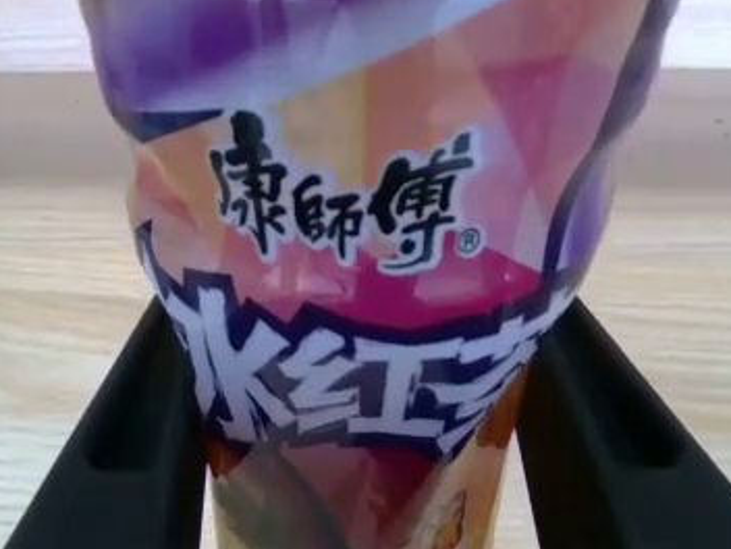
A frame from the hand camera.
Point <177, 425> closer than 4.5 inches to the lens? Write 1 for yes and 0 for no.
Answer: 1
Point <428, 246> closer than 3.5 inches to the lens? Write 1 for yes and 0 for no.
Answer: 1
Point <356, 223> closer than 1.3 inches to the lens? Write 1 for yes and 0 for no.
Answer: 0
Point <237, 134> closer than 1 inch to the lens? Write 1 for yes and 0 for no.
Answer: 0
Point <117, 159> closer than 11 inches to the lens? Write 1 for yes and 0 for no.
Answer: 0
Point <86, 200> closer than 7.4 inches to the lens? Write 1 for yes and 0 for no.
Answer: 0
How far is point <237, 134> located from point <117, 159>? Tell me briefly.
Answer: Close to 13 inches.
Looking at this photo, what's the depth of point <410, 398>? Tell me briefly.
Answer: Its depth is about 3 inches.
